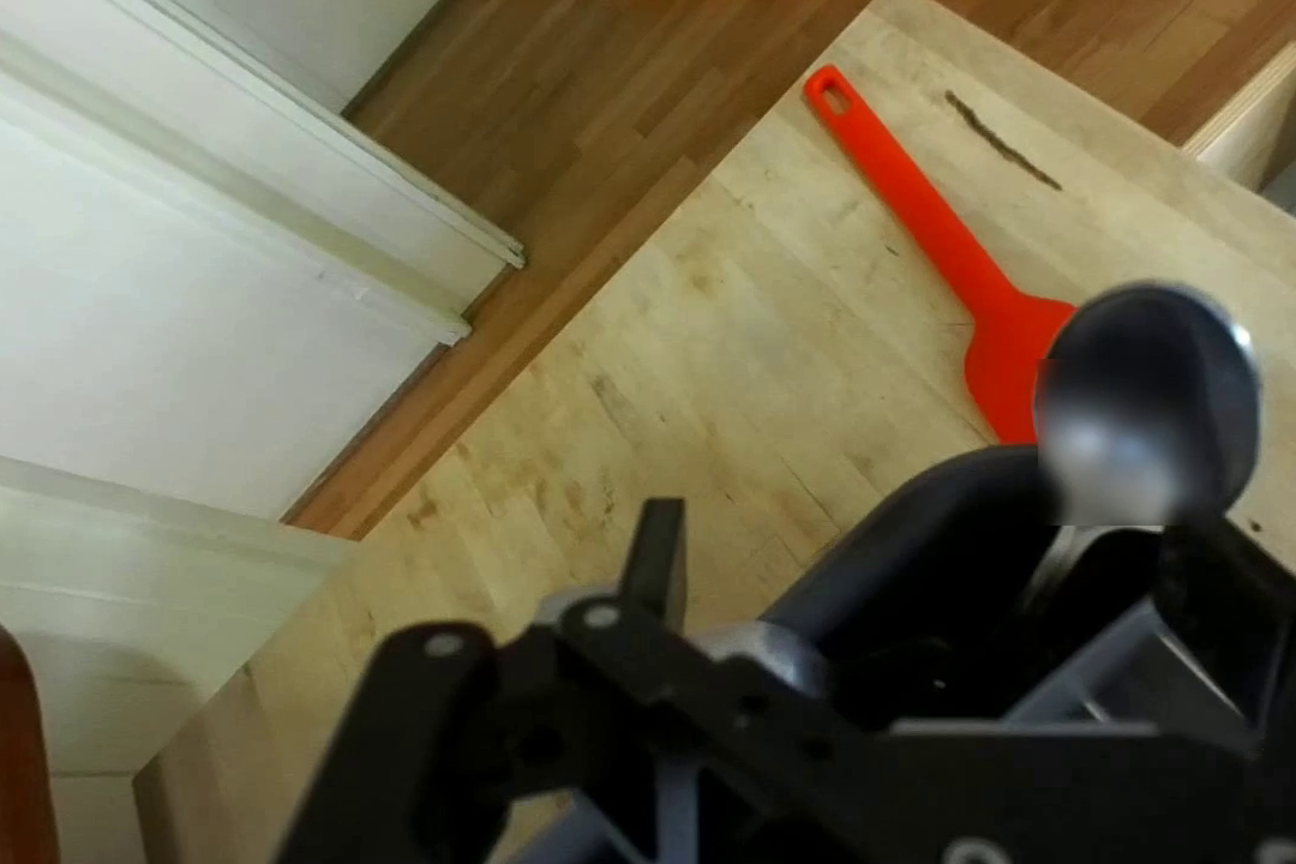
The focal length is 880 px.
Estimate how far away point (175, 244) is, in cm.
145.9
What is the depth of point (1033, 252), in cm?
37.3
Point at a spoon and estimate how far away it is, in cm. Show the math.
Pixel: (1161, 396)
Endpoints: (1039, 442), (1256, 459)
Apparent size = √((1256 − 1039)² + (459 − 442)²) = 218 px
Real size ≈ 4.1 cm
Distance from the camera = focal length × real size ÷ apparent size = 880 × 4.1 ÷ 218 = 16.6 cm
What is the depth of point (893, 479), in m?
0.373
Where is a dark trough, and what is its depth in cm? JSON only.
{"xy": [913, 528], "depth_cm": 20.6}
